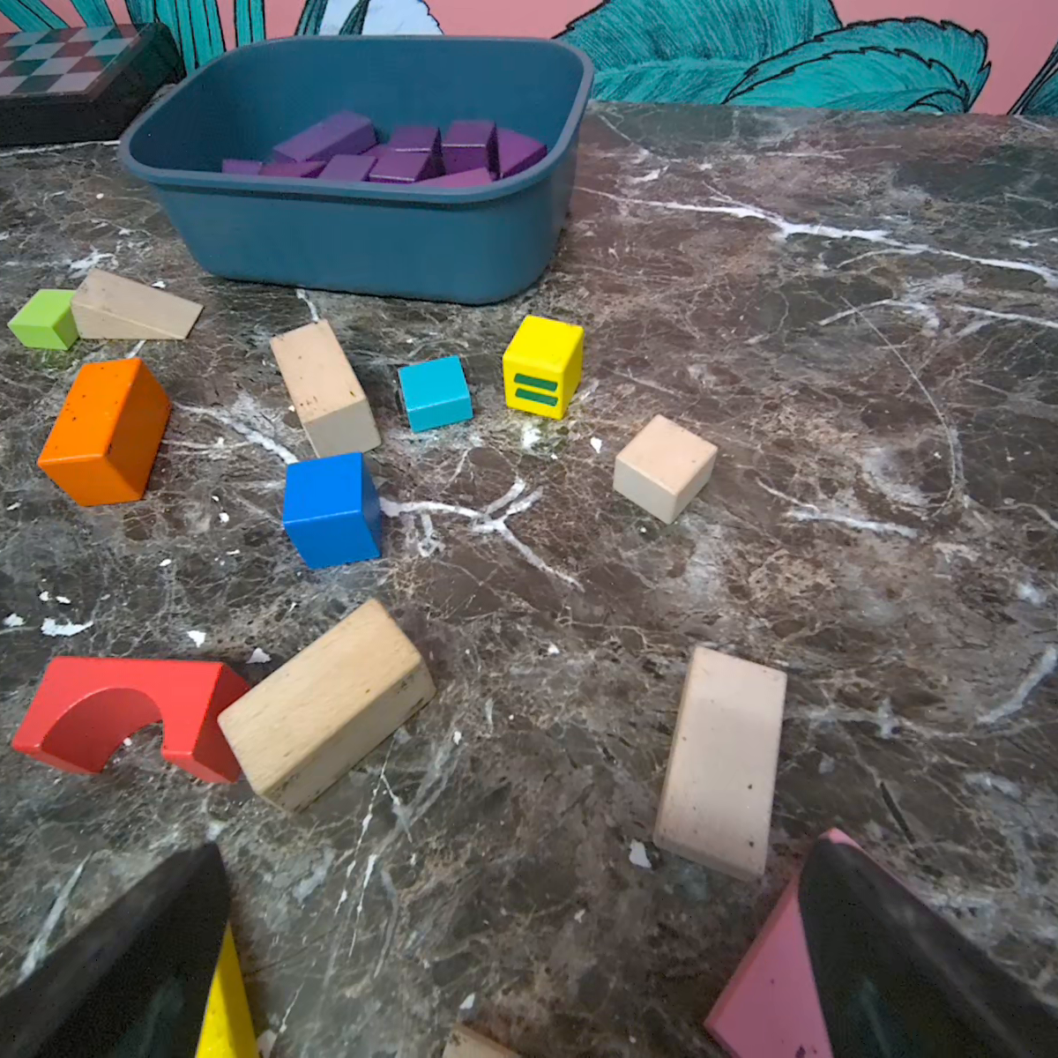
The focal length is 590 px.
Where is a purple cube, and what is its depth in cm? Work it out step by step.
Position in the image: (343, 134)
Endpoints: (273, 150), (373, 127)
Apparent span = sqrt((373 - 273)^2 + (150 - 127)^2) = 103 px
Physical span ≈ 6.5 cm
Distance from the camera = focal length * physical span / apparent span = 590 * 6.5 / 103 = 37.2 cm
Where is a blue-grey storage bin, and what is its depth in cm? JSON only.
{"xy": [460, 244], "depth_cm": 29.1}
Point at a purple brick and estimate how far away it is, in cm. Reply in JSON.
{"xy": [519, 148], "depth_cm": 35.0}
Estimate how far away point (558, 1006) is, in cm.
16.3
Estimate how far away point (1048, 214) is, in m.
0.333
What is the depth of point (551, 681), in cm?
21.2
